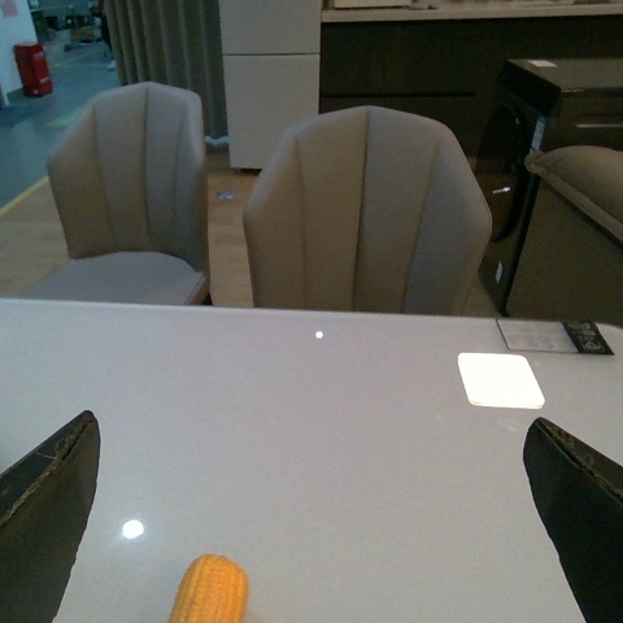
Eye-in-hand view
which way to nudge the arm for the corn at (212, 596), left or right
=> left
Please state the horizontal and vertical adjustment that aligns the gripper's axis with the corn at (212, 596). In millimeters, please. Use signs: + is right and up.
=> -50, -294
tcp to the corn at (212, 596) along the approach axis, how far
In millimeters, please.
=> 146
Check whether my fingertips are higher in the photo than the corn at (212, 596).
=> yes
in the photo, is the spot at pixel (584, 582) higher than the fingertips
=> no
